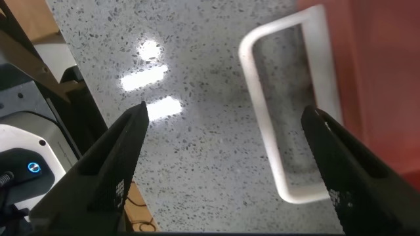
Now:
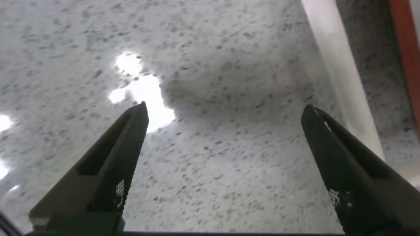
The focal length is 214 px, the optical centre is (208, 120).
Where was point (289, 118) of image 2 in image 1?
[399, 100]
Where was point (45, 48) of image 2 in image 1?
[216, 8]
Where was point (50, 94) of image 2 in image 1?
[205, 48]
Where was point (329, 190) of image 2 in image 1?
on the gripper
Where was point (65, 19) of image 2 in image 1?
out of view
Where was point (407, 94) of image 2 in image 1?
out of view
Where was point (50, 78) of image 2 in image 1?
[210, 34]
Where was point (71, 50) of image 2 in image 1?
[238, 14]
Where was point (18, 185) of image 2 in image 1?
hidden
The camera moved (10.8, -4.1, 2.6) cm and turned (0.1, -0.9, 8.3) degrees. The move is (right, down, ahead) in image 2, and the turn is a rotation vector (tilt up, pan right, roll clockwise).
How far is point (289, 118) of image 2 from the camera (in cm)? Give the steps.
In image 1: (399, 100)
Lens distortion: small
Corrected for the turn = (399, 100) rotated by (-0.1, 0.9, -8.3) degrees = (400, 72)
Parallax in x = 400 - 289 = 111 px
Pixels from centre = 400 - 208 = 192 px
Depth = (focal length * move right - pixels from centre * move ahead) / parallax = (214 * 10.8 - 192 * 2.6) / 111 = (2311.2 - 499.2) / 111 = 1812 / 111 = 16.3 cm
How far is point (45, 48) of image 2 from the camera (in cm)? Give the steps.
In image 1: (216, 8)
Lens distortion: small
Corrected for the turn = (216, 8) rotated by (-0.1, 0.9, -8.3) degrees = (203, 8)
Parallax in x = 203 - 45 = 158 px
Pixels from centre = 203 - 208 = -5 px
Depth = (focal length * move right - pixels from centre * move ahead) / parallax = (214 * 10.8 - (-5) * 2.6) / 158 = (2311.2 - (-13)) / 158 = 2324.2 / 158 = 14.7 cm
